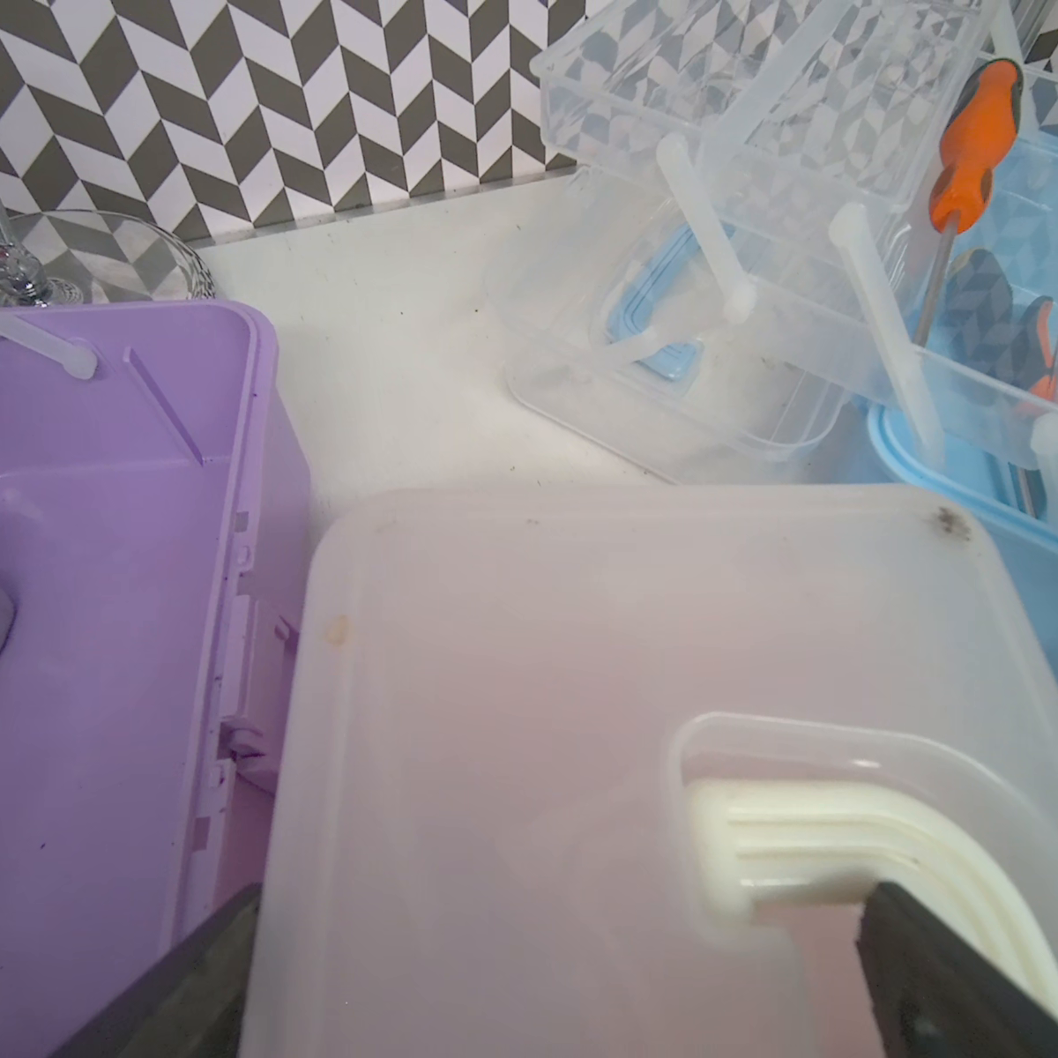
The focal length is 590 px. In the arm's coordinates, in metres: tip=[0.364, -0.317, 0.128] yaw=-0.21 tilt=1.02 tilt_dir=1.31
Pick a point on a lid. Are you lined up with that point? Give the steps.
Lid: at (557, 655)
Where the gripper would land if it went straight down: (501, 914)
Error right in the picture ≈ 0.005 m
Error up in the picture ≈ 0.038 m
Picture right, in the arm's axes = (cos(yaw), sin(yaw)) = (cos(-0.21), sin(-0.21)) = (0.978, -0.208)
Picture up, in the arm's axes = (-sin(yaw), cos(yaw)) = (0.208, 0.978)
Move = error right × picture right + error up × picture up = 0.005 × (0.978, -0.208) + 0.038 × (0.208, 0.978) = (0.013, 0.036) m
New position = tip + move = (0.364, -0.317) + (0.013, 0.036) = (0.377, -0.281) m
Distance to move = √(0.013² + 0.036²) = 0.038 m
Lined up (within 0.02 m)? 0.038 ≥ 0.02, so no
